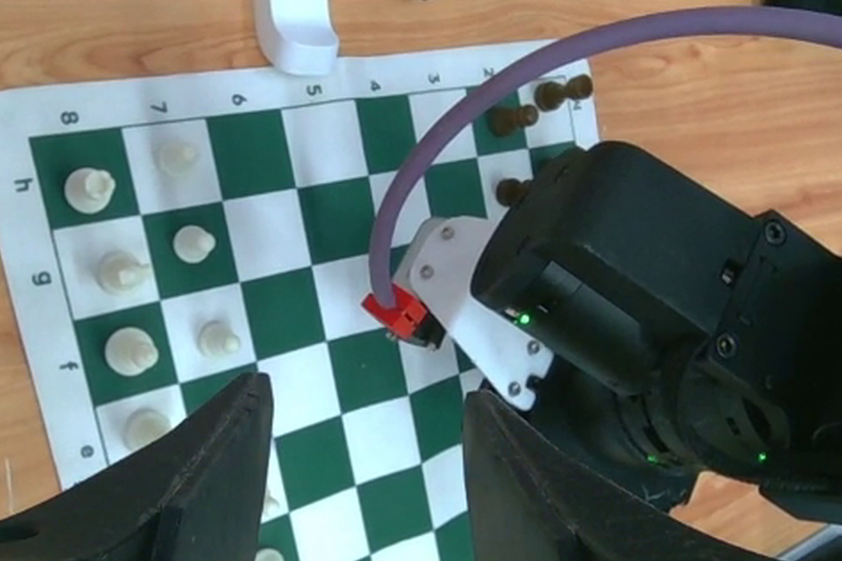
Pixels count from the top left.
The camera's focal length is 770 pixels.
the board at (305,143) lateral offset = 3.3 centimeters left
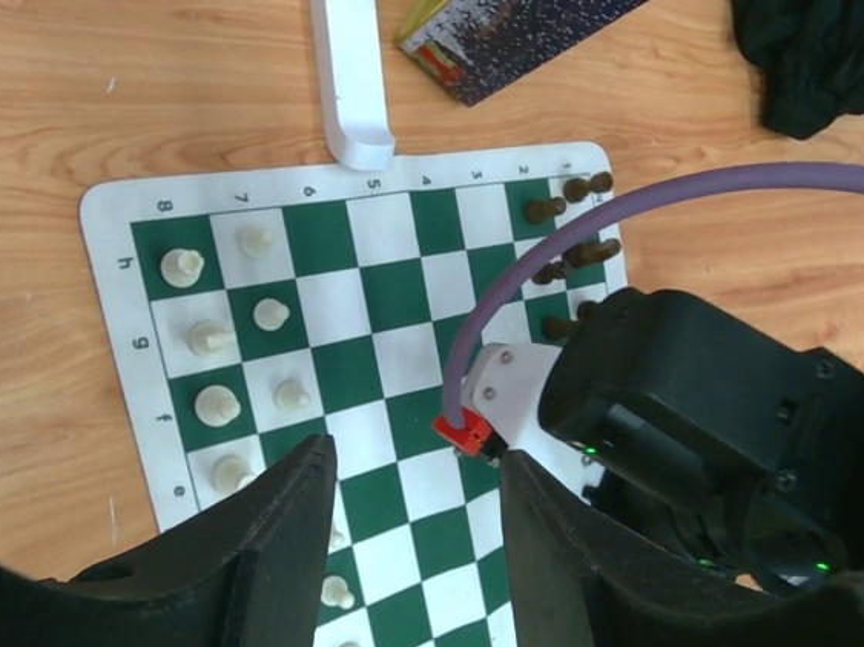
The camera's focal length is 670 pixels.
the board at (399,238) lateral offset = 1.4 centimeters left
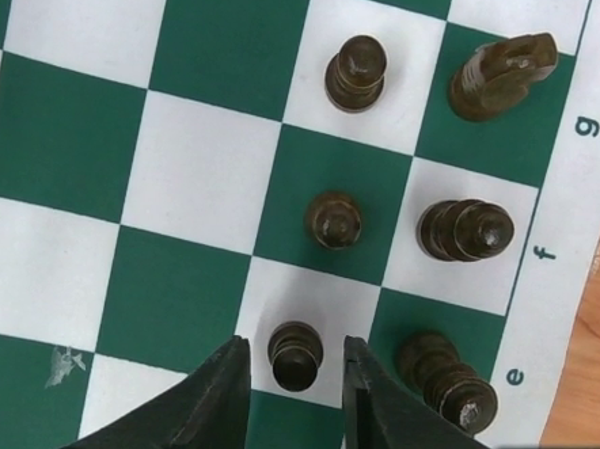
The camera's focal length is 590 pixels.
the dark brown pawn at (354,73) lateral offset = 1.4 centimeters right
